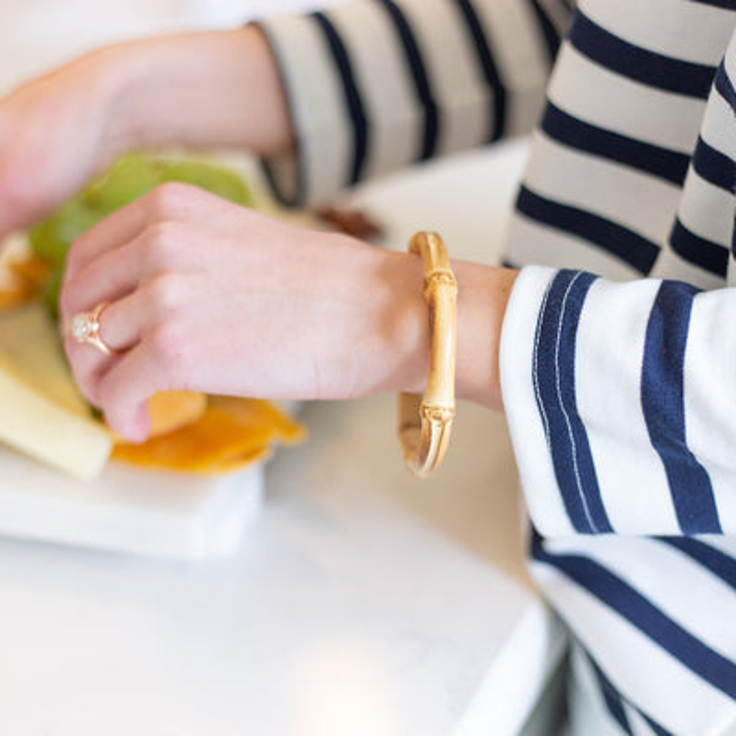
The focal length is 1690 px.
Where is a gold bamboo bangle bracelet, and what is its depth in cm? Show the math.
Pixel: (440, 365)
Edges: (425, 475), (438, 236)
Size in the image = sqrt((438 - 425)**2 + (475 - 236)**2) = 239 px
Physical size ~ 7.3 cm
Distance = focal length * physical size / size in the image = 1690 * 7.3 / 239 = 51.6 cm
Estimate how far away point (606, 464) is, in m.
0.520
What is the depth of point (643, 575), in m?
0.565
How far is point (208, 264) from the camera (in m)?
0.535
